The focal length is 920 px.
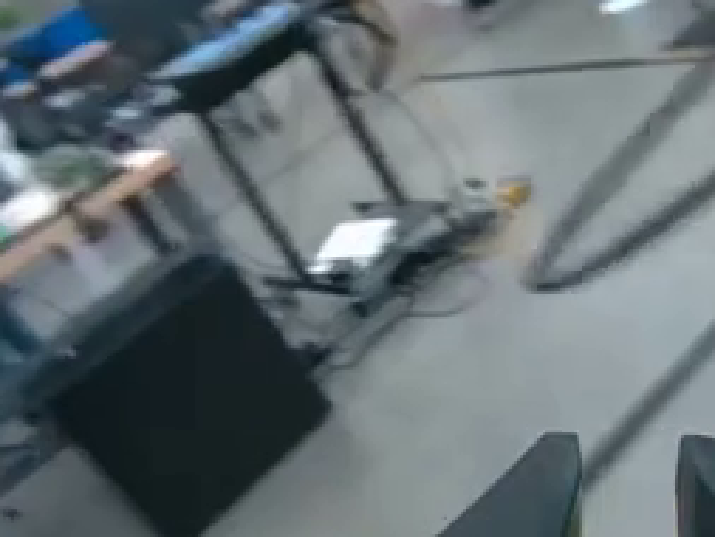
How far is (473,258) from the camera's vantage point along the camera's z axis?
10.778 feet

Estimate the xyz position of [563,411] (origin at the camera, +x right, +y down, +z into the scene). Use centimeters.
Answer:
(52.3, 36.2, 226.3)

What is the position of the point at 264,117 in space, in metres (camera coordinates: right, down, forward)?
(-0.458, -0.788, 5.038)

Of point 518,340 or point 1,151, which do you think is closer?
point 518,340

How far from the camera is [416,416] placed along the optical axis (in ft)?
8.520

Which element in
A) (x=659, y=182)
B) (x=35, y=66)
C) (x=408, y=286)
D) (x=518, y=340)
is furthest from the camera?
(x=35, y=66)

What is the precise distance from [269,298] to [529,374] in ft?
4.365

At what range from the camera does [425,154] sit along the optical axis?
4.253 metres

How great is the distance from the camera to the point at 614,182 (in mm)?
3269

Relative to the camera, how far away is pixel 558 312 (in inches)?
105.50

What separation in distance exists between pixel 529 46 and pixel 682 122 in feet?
6.063

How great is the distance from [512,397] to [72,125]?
1.887 meters

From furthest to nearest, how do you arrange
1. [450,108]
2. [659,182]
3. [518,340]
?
[450,108] → [659,182] → [518,340]

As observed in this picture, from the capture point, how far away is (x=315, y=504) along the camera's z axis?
8.206 ft

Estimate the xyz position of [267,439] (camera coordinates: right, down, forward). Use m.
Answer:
(-0.251, 0.501, 2.756)

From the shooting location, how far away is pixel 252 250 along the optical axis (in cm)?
382.1

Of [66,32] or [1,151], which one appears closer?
[1,151]

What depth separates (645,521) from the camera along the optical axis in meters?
1.799

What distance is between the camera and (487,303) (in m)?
2.964

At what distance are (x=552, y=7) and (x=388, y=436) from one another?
377.2 cm

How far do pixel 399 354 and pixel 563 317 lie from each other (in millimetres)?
578

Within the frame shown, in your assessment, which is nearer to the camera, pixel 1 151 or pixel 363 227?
pixel 1 151

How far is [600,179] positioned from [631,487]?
65.29 inches
